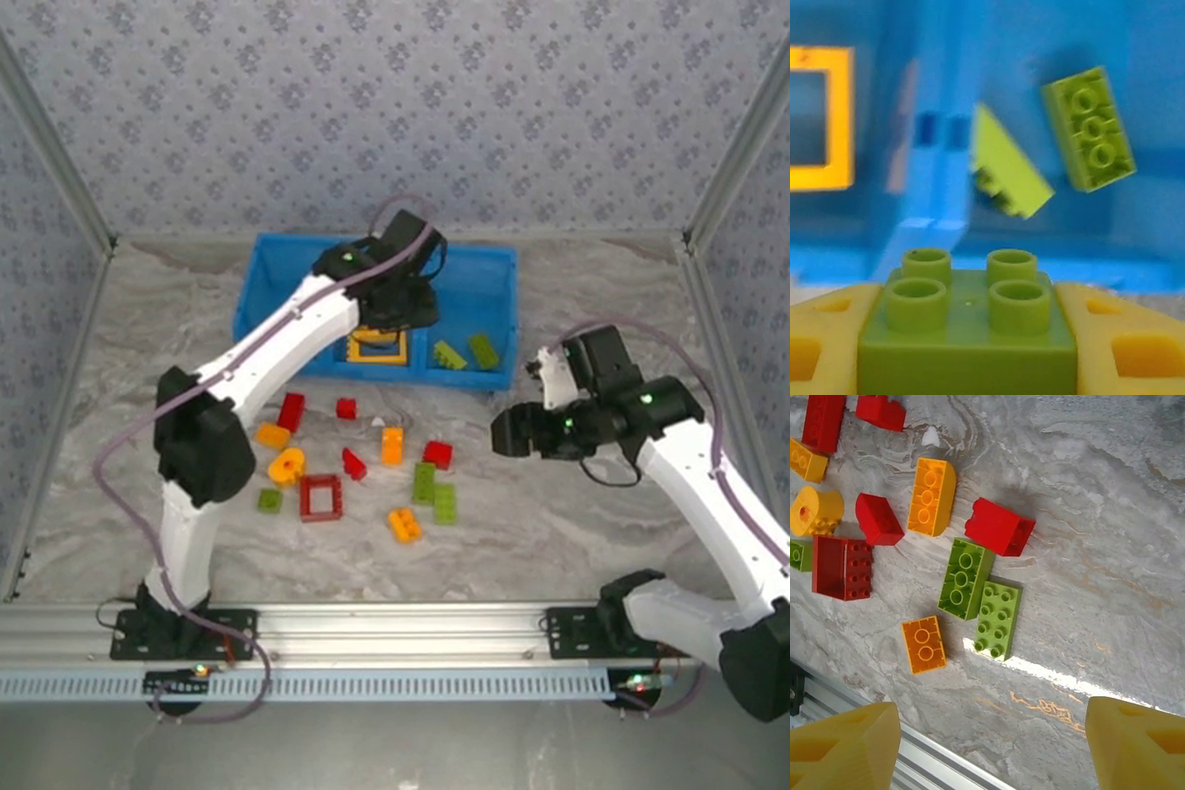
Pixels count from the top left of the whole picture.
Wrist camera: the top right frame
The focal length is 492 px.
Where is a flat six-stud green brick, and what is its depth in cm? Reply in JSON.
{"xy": [1090, 128], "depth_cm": 27.9}
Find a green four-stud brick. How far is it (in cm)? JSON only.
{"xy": [966, 361], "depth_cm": 6.7}
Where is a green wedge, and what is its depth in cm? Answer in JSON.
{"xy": [1005, 167], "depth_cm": 25.0}
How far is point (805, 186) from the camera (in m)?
0.221
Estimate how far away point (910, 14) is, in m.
0.182
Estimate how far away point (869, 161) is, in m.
0.252
